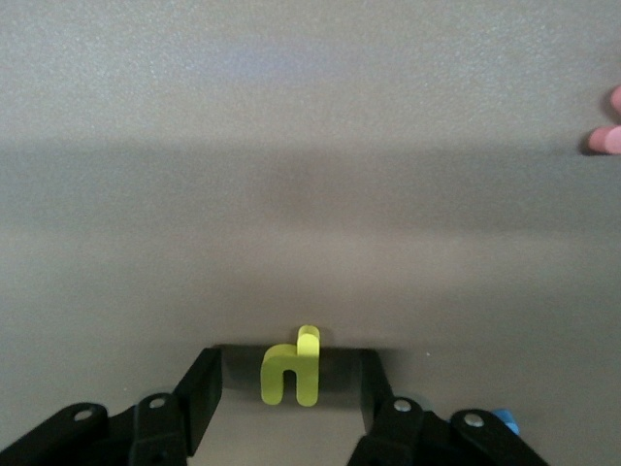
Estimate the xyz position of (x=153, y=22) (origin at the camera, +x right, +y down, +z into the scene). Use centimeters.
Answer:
(-5.0, -6.7, 11.7)

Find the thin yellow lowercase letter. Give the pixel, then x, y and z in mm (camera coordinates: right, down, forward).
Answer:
(308, 377), at (-2, 54, 144)

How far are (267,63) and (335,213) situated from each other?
0.176ft

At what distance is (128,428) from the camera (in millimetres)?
108

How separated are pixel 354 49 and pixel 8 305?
6.47 inches

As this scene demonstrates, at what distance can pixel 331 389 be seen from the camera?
15.5 centimetres

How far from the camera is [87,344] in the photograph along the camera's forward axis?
0.15 meters

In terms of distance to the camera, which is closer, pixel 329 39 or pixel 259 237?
pixel 329 39

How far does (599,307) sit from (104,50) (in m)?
0.20

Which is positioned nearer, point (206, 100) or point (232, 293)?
point (206, 100)

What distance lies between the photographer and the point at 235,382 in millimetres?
156

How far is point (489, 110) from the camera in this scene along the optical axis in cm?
12.1

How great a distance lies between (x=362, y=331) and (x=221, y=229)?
6.6 cm

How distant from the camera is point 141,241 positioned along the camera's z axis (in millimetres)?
139

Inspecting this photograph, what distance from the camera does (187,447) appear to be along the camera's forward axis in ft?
0.39

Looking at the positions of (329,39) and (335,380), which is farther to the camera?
(335,380)

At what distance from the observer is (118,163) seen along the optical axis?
131 millimetres

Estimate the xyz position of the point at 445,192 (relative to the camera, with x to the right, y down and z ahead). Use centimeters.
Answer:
(4.5, -1.5, 12.9)
